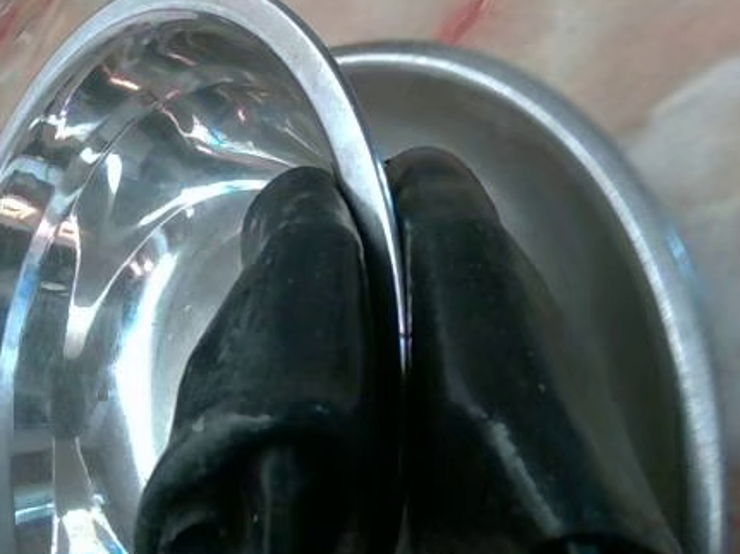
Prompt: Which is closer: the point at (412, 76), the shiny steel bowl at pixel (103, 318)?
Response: the point at (412, 76)

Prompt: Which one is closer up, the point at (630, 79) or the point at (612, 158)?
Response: the point at (612, 158)

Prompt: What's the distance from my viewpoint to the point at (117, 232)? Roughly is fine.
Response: 7 in

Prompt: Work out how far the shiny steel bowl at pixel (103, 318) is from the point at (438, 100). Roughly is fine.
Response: 4 in

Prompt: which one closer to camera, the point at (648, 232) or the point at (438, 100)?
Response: the point at (648, 232)

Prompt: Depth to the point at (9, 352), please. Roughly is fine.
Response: 7 in

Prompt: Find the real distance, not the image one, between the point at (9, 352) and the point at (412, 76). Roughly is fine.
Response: 5 in

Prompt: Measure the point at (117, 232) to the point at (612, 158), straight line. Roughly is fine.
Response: 5 in

